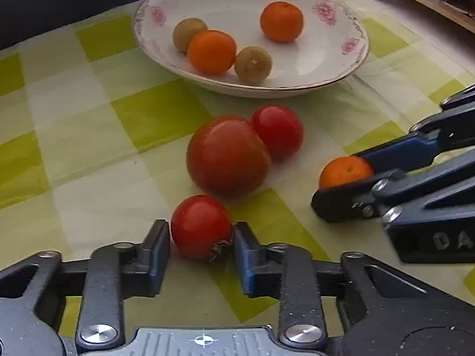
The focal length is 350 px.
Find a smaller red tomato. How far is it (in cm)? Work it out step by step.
Pixel: (200, 222)
Opposite edges: (178, 250), (223, 205)
Size in pixels = √((223 − 178)² + (250 − 205)²) = 64 px
Physical size ≈ 2.9 cm
Depth = focal length × physical size ÷ size in pixels = 350 × 2.9 ÷ 64 = 15.9 cm
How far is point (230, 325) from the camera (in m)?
0.141
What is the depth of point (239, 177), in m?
0.170
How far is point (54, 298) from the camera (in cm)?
8.3
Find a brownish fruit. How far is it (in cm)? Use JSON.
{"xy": [254, 60], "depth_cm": 22.6}
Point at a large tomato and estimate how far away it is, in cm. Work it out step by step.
Pixel: (228, 161)
Opposite edges: (203, 125), (248, 192)
Size in pixels = √((248 − 203)² + (192 − 125)²) = 81 px
Physical size ≈ 4.1 cm
Depth = focal length × physical size ÷ size in pixels = 350 × 4.1 ÷ 81 = 17.7 cm
